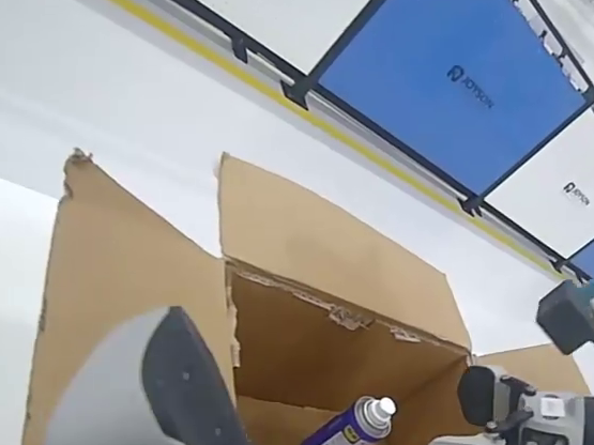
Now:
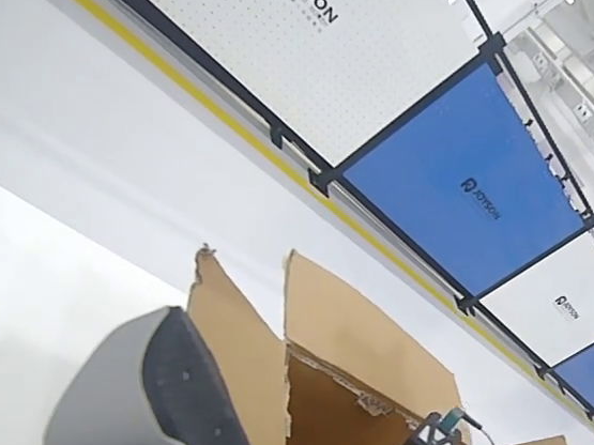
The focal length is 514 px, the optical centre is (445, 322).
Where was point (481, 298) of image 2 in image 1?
[485, 197]
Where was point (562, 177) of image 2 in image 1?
[559, 54]
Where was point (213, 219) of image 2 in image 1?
[186, 151]
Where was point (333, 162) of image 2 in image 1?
[305, 69]
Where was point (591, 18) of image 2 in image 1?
out of view
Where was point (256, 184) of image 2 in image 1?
[226, 107]
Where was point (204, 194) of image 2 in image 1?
[172, 125]
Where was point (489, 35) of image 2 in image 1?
out of view
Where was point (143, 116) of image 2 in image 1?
[89, 48]
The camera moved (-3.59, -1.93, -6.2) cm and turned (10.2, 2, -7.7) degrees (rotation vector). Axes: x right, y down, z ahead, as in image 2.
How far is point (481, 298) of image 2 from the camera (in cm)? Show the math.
Same point in image 1: (485, 197)
Lens distortion: small
Corrected for the turn = (485, 197) rotated by (-10.2, -2, 7.7) degrees = (476, 296)
Disparity in x = 476 - 481 = -5 px, too small to triangulate
Depth by eye ≈ 369.3 cm
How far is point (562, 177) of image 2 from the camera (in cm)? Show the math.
Same point in image 1: (559, 54)
Lens distortion: small
Corrected for the turn = (559, 54) rotated by (-10.2, -2, 7.7) degrees = (559, 178)
Disparity in x = 559 - 562 = -3 px, too small to triangulate
Depth by eye ≈ 305.3 cm
